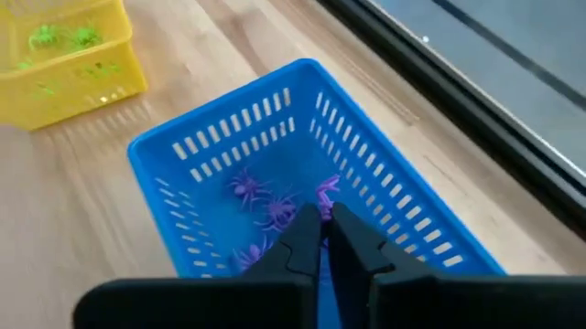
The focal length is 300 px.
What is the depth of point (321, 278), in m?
0.173
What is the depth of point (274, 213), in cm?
19.0
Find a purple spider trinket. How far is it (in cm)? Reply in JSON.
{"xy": [326, 186], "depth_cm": 19.7}
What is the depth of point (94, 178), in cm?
20.1
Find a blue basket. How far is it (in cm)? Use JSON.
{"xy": [286, 128], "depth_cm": 20.3}
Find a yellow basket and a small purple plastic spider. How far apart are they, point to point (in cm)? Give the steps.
Yellow basket: at (70, 81), depth ≈ 18.9 cm
Small purple plastic spider: at (249, 188), depth ≈ 19.6 cm
Offset across the image ≈ 13.3 cm
Depth offset = 19.6 − 18.9 = 0.7 cm
Distance = √(offset across the image² + depth offset²) = √(13.3² + 0.7²) = 13.3 cm
